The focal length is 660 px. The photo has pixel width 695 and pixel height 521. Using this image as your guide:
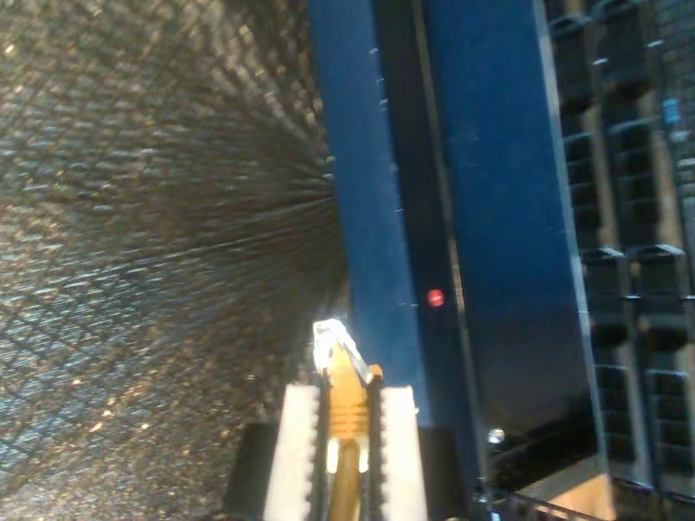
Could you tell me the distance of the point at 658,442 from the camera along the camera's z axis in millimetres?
301

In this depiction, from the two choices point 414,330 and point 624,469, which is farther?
point 414,330

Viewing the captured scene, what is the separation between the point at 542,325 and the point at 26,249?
1.229 feet

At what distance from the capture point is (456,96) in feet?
1.520

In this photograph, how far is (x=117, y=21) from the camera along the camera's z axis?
0.982 feet

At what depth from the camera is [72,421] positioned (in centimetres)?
28.2

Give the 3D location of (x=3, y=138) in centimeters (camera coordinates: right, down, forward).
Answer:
(-14.4, -4.9, 27.2)

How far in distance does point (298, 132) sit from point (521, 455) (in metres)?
0.286

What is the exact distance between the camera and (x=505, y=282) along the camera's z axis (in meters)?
0.495

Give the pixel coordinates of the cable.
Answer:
(346, 395)

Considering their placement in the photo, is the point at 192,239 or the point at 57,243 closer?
the point at 57,243

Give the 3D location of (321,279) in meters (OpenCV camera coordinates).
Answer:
(-0.018, 0.011, 0.359)

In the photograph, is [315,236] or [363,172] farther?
[363,172]

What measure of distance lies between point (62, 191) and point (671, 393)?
0.278m

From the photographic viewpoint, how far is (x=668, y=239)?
0.941ft

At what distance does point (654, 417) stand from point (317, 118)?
22.5 centimetres

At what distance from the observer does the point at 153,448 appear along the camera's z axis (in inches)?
11.83

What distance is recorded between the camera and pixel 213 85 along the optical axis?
1.072 ft
